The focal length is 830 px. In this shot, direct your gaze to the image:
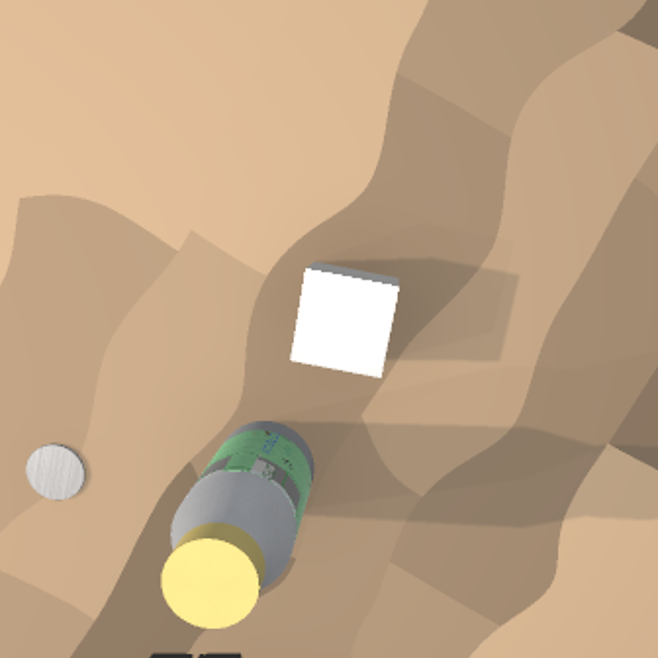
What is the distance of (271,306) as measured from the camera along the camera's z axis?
350 millimetres

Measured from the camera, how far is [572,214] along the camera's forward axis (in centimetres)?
33.4

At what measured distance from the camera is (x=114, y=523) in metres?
0.370

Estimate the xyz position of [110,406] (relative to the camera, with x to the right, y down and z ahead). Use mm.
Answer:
(-94, 34, 362)

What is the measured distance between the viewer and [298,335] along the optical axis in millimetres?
315

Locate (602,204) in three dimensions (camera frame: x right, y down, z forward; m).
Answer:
(0.110, -0.050, 0.333)

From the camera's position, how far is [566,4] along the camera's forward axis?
323 mm

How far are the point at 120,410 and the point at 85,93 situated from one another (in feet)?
0.423

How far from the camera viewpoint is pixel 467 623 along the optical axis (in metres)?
0.365

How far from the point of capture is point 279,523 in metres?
0.275

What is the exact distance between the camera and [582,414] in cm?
34.6

